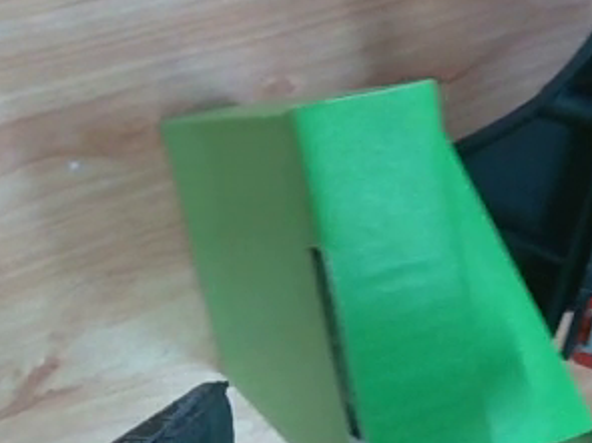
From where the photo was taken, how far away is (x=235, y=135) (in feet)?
0.61

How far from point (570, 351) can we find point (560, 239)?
0.03 meters

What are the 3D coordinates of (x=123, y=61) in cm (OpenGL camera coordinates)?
(-4.6, 4.4, -25.4)

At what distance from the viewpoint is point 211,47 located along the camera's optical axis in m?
0.26

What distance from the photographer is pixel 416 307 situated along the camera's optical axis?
0.498 ft

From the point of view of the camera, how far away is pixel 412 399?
0.501 ft

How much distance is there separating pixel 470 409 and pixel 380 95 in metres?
0.06

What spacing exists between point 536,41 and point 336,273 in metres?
0.19

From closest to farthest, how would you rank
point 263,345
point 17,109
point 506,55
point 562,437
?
point 562,437, point 263,345, point 17,109, point 506,55

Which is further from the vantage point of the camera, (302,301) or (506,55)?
(506,55)

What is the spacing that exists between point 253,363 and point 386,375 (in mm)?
80

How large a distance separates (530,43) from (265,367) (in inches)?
6.25

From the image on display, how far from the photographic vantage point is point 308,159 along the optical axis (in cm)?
14.8

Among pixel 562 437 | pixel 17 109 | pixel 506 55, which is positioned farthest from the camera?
pixel 506 55

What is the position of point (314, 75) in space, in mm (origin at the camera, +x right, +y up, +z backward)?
(7, 45, -275)

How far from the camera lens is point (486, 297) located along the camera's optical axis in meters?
0.16

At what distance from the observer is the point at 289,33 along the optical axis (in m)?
0.27

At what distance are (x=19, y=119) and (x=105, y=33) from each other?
0.03 m

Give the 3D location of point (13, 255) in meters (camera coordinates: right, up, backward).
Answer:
(-0.075, -0.010, -0.247)

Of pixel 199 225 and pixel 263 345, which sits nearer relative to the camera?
pixel 263 345

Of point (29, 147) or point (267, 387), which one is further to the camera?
point (29, 147)

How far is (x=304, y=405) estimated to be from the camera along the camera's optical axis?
0.19 meters

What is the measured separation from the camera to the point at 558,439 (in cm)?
17.1
